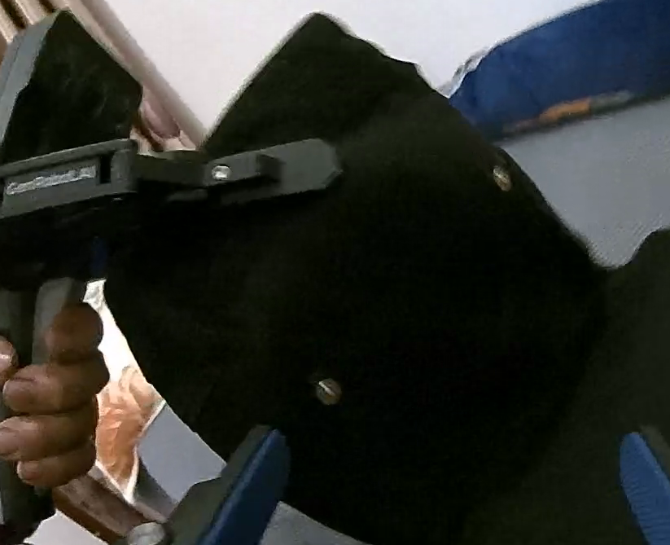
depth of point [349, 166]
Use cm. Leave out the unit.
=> 17.9
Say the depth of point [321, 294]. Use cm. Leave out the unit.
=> 18.1
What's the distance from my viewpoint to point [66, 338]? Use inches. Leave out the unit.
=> 6.9
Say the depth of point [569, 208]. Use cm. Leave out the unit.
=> 38.1
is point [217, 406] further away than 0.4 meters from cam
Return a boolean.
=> False
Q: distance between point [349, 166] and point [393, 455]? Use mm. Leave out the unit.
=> 117
